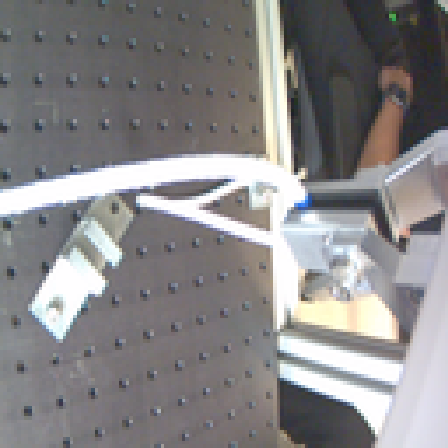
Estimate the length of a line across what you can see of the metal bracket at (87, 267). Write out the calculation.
Physical size: about 3.0 cm
Edges: (61, 252), (103, 277)
Size in pixels = sqrt((103 - 61)^2 + (277 - 252)^2) = 49 px
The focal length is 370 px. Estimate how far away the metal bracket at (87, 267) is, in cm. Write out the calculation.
Depth = focal length * physical size / size in pixels = 370 * 3.0 / 49 = 22.7 cm
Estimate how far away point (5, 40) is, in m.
0.22
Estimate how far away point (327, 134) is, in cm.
70.1
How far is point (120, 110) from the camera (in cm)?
26.8
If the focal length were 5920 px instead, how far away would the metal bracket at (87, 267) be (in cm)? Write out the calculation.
Depth = focal length * physical size / size in pixels = 5920 * 3.0 / 49 = 362.4 cm
